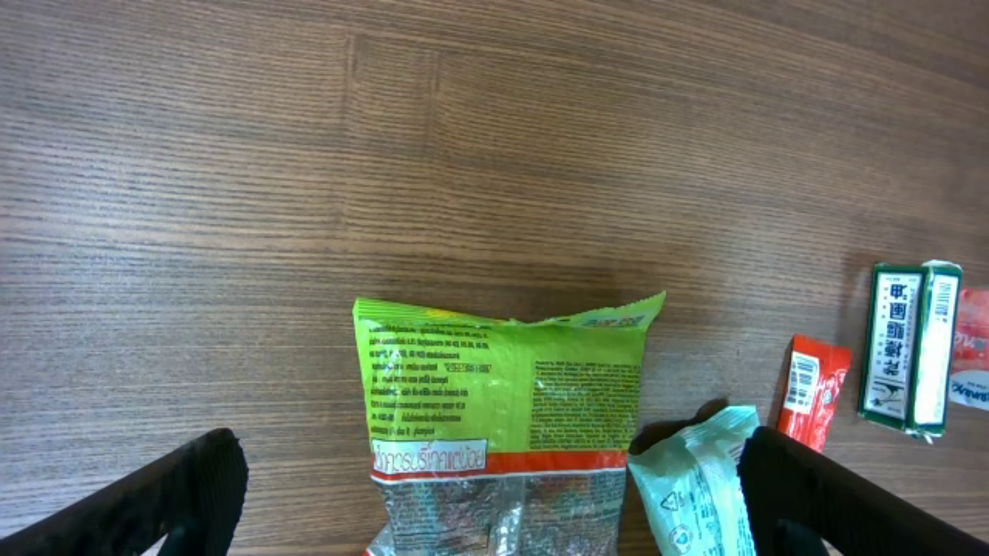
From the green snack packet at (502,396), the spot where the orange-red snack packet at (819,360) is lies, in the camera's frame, 182 millimetres right, 2 millimetres up and 76 millimetres forward.
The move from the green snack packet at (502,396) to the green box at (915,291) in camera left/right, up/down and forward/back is 235 millimetres right, 42 millimetres up and 74 millimetres forward.
